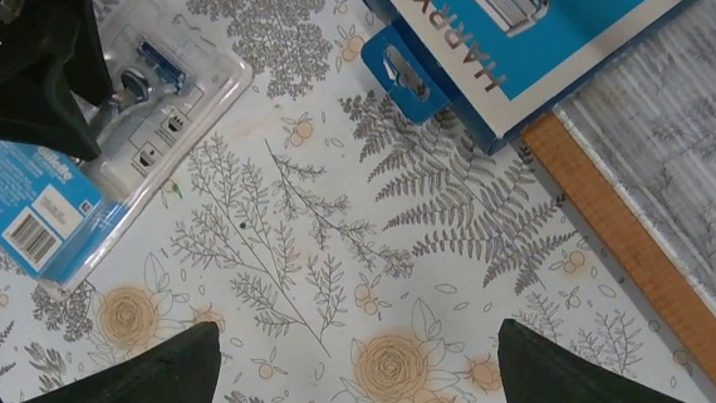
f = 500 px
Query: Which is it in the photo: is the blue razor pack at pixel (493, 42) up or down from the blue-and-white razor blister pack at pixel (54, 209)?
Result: Up
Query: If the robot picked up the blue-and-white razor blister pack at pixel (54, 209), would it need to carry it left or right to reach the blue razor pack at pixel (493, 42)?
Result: Right
